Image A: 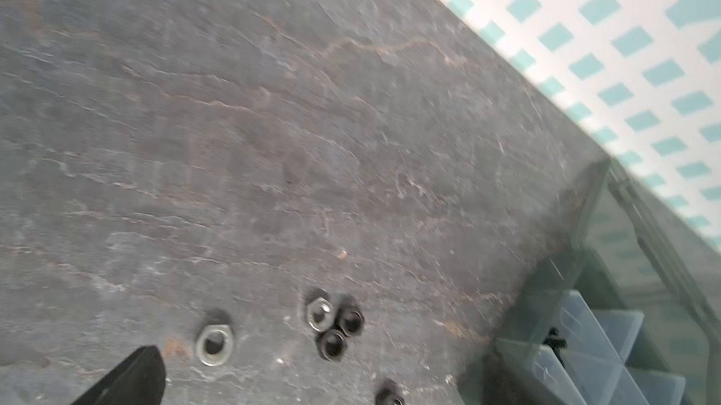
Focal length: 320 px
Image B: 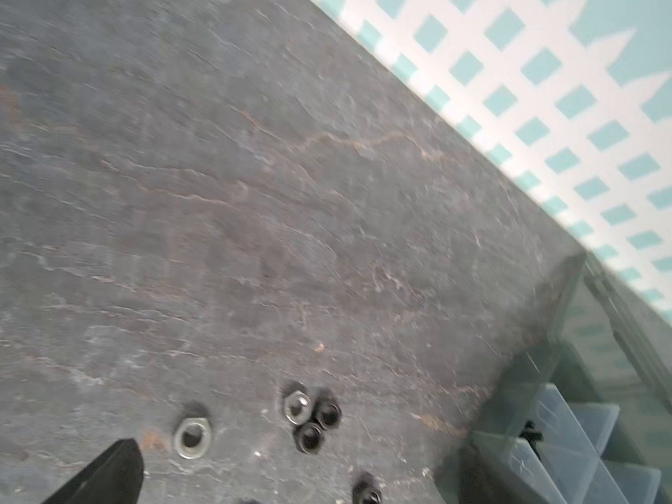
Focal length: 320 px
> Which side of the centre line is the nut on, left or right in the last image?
left
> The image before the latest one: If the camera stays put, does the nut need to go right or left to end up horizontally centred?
right
